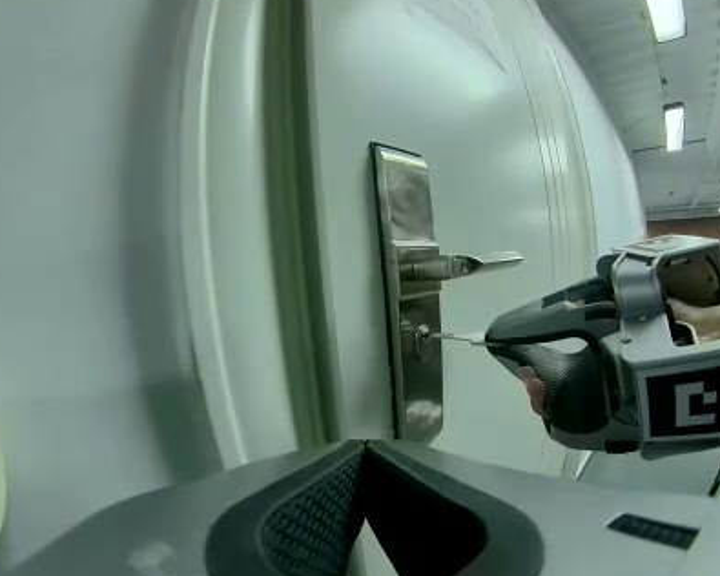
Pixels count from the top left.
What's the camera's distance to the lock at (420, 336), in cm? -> 26.9 cm
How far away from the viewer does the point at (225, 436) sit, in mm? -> 185 mm
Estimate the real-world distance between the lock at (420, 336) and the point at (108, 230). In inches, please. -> 11.2 in
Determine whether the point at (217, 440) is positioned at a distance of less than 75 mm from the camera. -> no
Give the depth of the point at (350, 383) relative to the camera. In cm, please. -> 23.2 cm
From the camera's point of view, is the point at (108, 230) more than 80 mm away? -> yes
